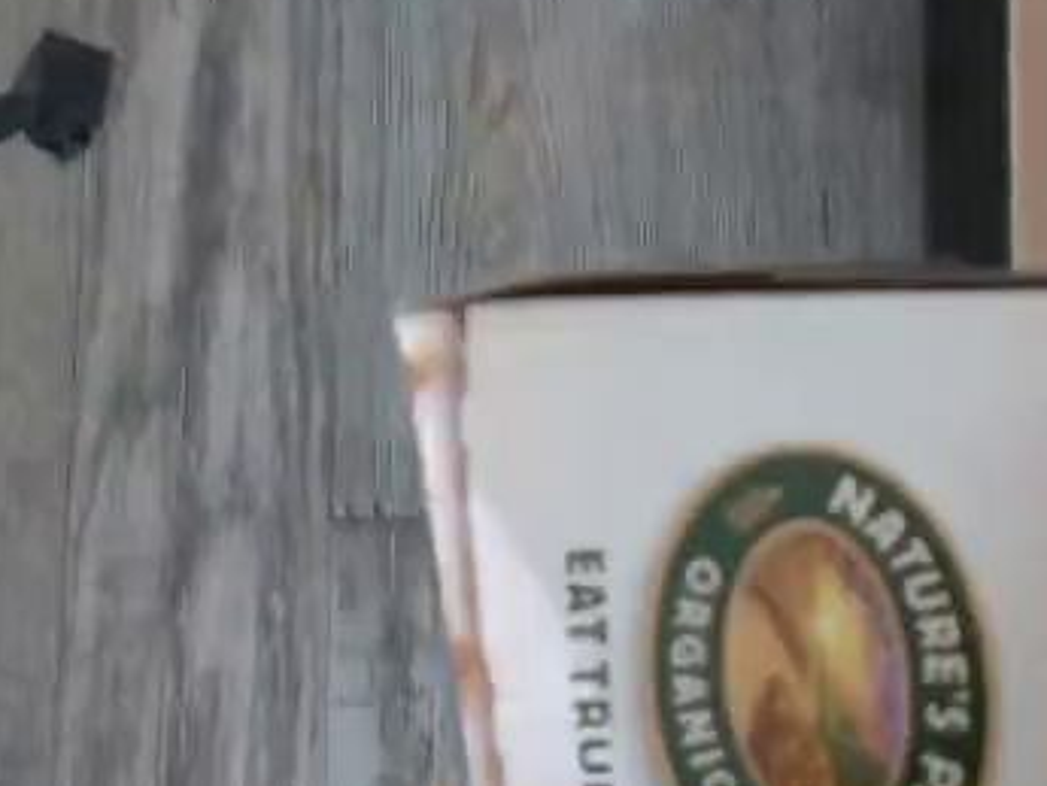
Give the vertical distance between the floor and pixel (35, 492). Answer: Its height is 0.0 cm.
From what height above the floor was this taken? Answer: It's 49.3 cm up.
